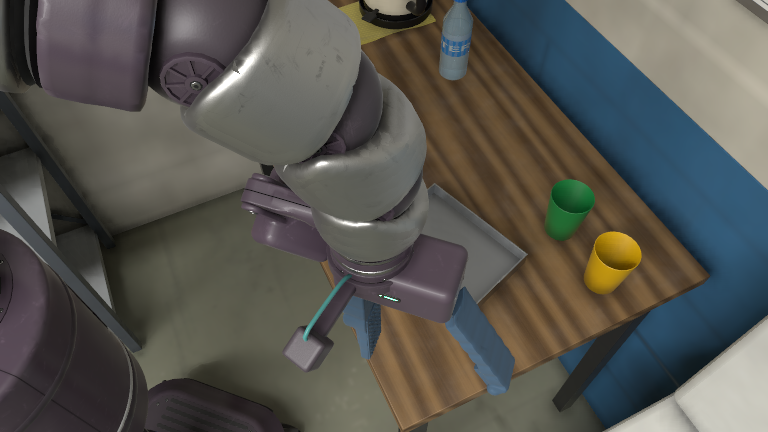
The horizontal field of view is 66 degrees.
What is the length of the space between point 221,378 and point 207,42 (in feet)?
5.422

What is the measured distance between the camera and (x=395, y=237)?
37.2 centimetres

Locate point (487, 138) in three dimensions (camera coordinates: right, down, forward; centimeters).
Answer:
(21.3, -15.9, 121.3)

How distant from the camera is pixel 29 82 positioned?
0.845 feet

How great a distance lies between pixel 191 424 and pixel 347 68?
1.418 meters

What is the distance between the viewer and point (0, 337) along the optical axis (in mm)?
629

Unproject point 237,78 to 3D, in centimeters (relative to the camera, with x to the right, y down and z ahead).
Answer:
(-6.3, -5.9, 25.3)

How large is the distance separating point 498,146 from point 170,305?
122.2 cm

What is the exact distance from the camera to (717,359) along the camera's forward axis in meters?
0.779

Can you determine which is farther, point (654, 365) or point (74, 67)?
point (654, 365)

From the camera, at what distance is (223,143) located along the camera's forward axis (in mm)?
288

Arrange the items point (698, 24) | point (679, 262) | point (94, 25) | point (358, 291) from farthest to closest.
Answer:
point (679, 262) > point (698, 24) > point (358, 291) > point (94, 25)

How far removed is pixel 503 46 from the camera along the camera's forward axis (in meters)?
1.413

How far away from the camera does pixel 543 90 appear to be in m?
1.326

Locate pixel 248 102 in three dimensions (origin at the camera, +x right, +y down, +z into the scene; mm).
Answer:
(-60, -50, 261)

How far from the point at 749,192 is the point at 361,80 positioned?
33.26 inches

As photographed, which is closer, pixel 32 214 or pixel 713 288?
pixel 713 288

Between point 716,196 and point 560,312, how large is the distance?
12.60 inches

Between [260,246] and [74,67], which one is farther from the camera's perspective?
[260,246]

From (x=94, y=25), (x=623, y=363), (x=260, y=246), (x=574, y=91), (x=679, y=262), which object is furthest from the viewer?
(x=260, y=246)

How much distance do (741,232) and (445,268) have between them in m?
0.745

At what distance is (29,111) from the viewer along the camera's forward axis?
155.3cm

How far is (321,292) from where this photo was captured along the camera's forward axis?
75.16 inches
